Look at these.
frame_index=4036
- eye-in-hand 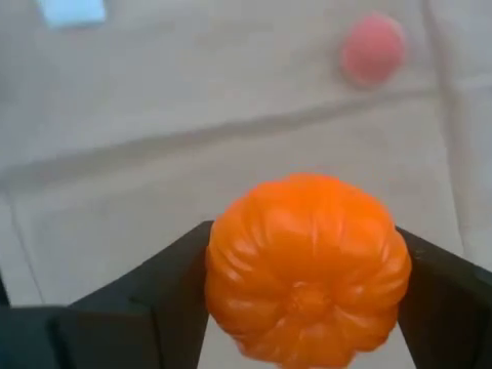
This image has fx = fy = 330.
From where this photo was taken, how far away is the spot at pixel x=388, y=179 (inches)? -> about 6.9 in
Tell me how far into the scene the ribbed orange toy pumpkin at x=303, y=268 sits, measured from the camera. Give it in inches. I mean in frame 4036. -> about 3.0 in
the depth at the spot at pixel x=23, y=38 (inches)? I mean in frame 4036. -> about 6.6 in
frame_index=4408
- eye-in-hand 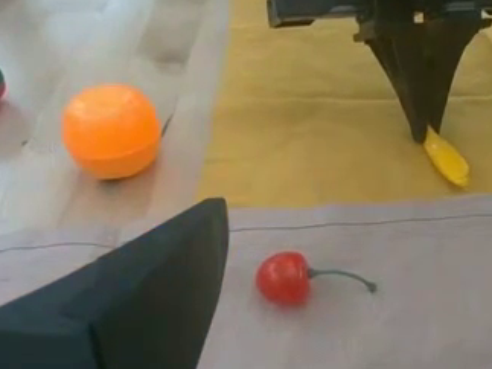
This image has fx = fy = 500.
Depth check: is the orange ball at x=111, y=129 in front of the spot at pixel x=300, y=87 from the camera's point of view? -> yes
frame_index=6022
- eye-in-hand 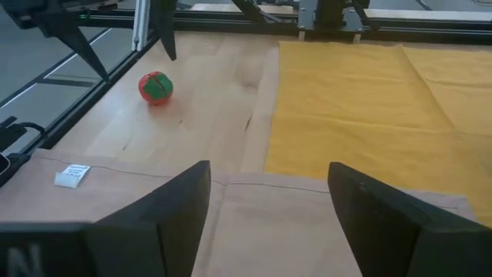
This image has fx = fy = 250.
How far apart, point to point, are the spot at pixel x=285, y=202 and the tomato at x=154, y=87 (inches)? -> about 8.8 in
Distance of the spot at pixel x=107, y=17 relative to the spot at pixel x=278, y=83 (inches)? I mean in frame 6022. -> about 17.4 in
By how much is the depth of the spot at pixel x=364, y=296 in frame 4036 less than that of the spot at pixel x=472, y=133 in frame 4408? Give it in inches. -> 8.8 in
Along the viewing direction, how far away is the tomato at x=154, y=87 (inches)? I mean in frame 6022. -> about 13.0 in
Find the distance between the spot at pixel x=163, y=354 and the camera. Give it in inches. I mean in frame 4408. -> about 3.2 in
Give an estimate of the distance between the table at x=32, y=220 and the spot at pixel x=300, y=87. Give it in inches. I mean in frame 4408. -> about 7.4 in
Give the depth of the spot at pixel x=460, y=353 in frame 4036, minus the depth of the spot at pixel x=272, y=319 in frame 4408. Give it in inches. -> -6.8 in
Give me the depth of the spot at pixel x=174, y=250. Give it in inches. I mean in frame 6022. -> about 2.8 in
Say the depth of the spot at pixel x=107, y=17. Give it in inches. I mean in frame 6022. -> about 22.0 in
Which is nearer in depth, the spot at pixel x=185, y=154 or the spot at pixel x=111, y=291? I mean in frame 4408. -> the spot at pixel x=111, y=291
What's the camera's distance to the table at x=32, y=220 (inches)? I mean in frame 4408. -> about 11.5 in
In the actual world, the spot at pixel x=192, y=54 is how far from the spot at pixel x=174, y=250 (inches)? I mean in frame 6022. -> about 17.4 in
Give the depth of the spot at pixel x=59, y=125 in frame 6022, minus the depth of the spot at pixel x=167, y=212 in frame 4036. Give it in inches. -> 5.8 in
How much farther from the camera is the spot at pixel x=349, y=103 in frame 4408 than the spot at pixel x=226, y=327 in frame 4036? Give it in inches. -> 10.0 in
